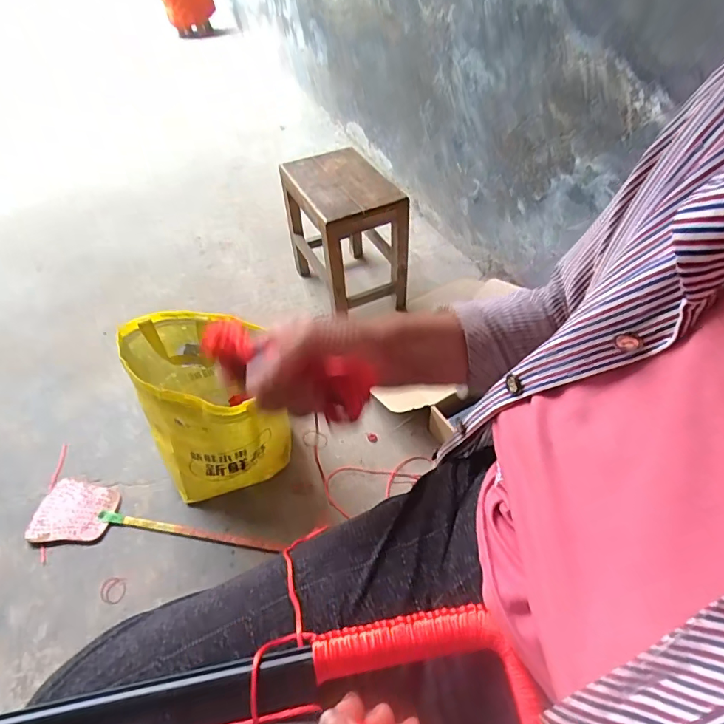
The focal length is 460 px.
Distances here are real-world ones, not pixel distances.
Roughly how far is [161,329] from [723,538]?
0.79 m

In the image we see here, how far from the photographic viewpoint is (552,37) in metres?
0.76

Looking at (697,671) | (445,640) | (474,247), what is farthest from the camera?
(474,247)

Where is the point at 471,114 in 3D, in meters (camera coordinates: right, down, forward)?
(0.242, -0.545, 1.018)

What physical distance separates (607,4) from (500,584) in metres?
0.81

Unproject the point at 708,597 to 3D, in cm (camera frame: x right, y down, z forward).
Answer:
(13.4, 9.1, 17.8)

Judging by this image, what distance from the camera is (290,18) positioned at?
1696 mm

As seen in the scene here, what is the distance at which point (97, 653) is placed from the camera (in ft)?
1.14

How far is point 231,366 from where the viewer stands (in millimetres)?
372

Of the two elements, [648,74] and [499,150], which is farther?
[499,150]

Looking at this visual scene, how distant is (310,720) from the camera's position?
251 millimetres

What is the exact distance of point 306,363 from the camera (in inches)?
14.44

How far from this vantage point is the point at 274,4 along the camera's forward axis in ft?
5.75

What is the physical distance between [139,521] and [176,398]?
0.29 meters

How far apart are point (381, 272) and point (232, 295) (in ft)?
1.29

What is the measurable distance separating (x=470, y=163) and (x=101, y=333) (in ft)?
3.11

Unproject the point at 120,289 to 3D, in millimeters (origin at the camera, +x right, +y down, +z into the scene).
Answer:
(-560, -169, 1070)

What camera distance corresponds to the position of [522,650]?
252 mm

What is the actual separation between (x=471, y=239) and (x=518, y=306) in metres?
0.79

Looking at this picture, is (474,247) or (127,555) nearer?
(127,555)

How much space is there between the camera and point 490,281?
1111mm

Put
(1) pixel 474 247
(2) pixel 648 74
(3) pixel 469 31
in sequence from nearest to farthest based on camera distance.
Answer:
(2) pixel 648 74 < (3) pixel 469 31 < (1) pixel 474 247

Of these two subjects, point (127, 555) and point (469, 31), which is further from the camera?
point (469, 31)
